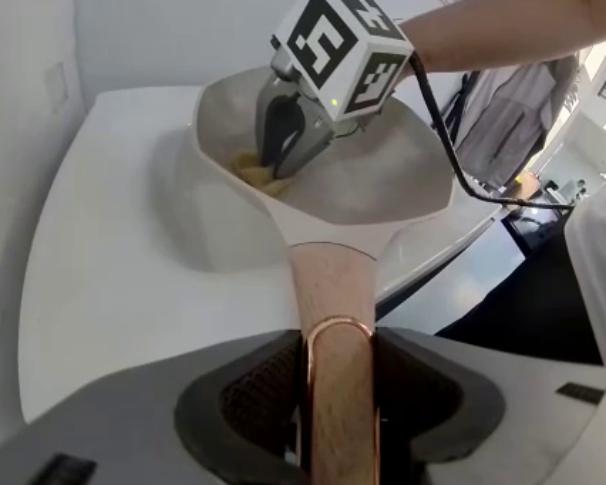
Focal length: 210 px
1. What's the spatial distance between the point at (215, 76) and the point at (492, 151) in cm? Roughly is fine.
approx. 98 centimetres
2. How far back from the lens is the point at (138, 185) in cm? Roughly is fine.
approx. 18 centimetres
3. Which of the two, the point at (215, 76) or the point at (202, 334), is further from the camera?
the point at (215, 76)
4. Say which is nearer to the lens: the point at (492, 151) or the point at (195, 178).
the point at (195, 178)
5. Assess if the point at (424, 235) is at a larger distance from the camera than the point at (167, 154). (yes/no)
yes
